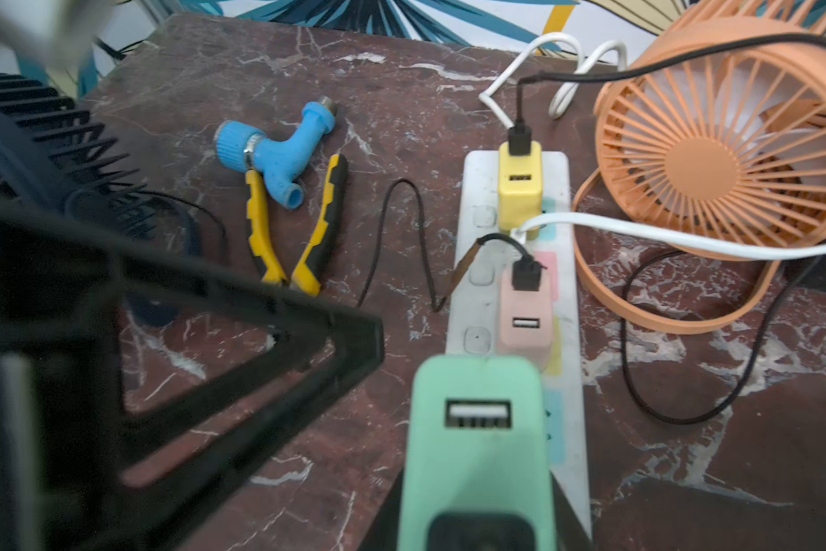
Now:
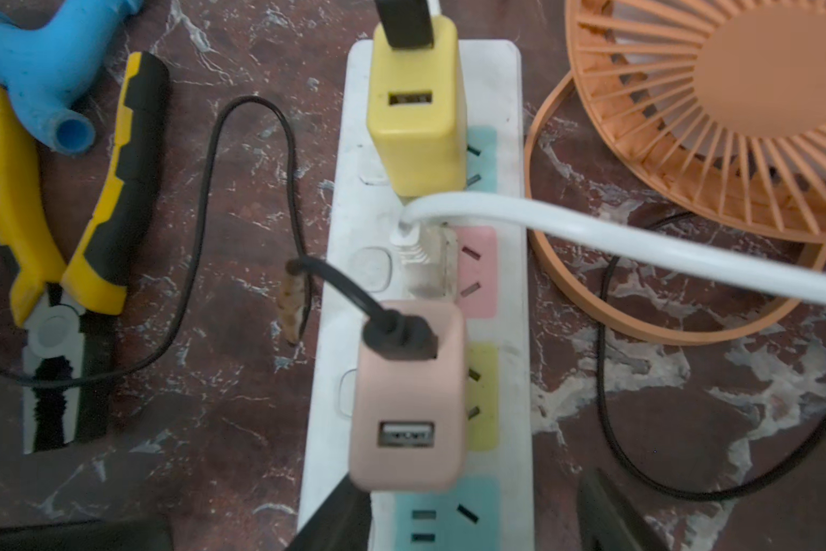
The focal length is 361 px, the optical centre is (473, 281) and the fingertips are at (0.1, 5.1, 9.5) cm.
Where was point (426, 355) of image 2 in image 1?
[535, 287]
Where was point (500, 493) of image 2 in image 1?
[563, 401]
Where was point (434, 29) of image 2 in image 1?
[531, 146]
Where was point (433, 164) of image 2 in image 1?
[529, 211]
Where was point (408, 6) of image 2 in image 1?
[522, 137]
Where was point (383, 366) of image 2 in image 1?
[512, 292]
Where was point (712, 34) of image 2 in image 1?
[670, 149]
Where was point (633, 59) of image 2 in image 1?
[633, 161]
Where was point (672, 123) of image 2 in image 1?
[658, 194]
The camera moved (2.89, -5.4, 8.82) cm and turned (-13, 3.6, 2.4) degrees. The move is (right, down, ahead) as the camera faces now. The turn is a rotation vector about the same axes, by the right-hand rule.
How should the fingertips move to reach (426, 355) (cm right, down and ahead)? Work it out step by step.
In image 1: (535, 287)
Lens distortion: small
With the camera's turn undone = (535, 287) rotated by (13, -3.6, -2.4) degrees = (511, 202)
Disparity in y = 202 - 355 = -153 px
Pixels from centre = 202 - 281 = -79 px
Depth = (focal length * move down - pixels from centre * move ahead) / disparity = (361 * (-5.4) - (-79) * 8.82) / (-153) = (-1949.4 - (-696.78)) / (-153) = -1252.62 / (-153) = 8.2 cm
Right of the camera = (x - centre x) * depth / focal length = (426 - 473) * 8.2 / 361 = -1.1 cm
Down from the camera = (y - centre y) * depth / focal length = (355 - 281) * 8.2 / 361 = 1.7 cm
From the fingertips = (right, down, depth) - fingertips = (-1.1, 1.7, 8.2) - (0.1, 5.1, 9.5) = (-1.2, -3.4, -1.3) cm
Would closing now pinch that exact spot? no
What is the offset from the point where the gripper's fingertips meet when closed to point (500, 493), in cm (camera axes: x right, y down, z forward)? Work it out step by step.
In image 1: (563, 401)
Lens distortion: small
With the camera's turn undone = (563, 401) rotated by (13, -3.6, -2.4) degrees = (539, 311)
Disparity in y = 311 - 493 = -182 px
Pixels from centre = 311 - 281 = 30 px
Depth = (focal length * move down - pixels from centre * move ahead) / disparity = (361 * (-5.4) - 30 * 8.82) / (-182) = (-1949.4 - 264.6) / (-182) = -2214 / (-182) = 12.2 cm
Right of the camera: about 0.9 cm
Down from the camera: about 6.7 cm
From the fingertips = (right, down, depth) - fingertips = (0.9, 6.7, 12.2) - (0.1, 5.1, 9.5) = (0.8, 1.6, 2.7) cm
Would closing now pinch that exact spot? no
